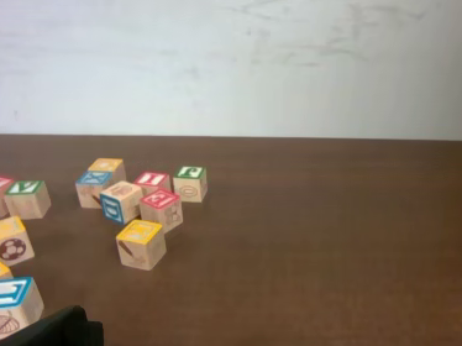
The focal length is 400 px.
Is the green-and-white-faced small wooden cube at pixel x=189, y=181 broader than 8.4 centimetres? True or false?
False

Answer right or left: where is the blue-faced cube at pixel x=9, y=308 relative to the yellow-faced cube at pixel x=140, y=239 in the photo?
Left

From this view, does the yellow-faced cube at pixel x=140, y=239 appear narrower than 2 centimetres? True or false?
False

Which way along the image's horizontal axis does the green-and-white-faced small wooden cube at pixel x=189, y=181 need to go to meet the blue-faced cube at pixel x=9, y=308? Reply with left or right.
Left

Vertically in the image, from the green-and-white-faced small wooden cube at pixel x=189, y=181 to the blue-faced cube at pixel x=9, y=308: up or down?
Down

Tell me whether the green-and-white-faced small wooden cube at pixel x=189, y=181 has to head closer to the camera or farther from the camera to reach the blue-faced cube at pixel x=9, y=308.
Closer

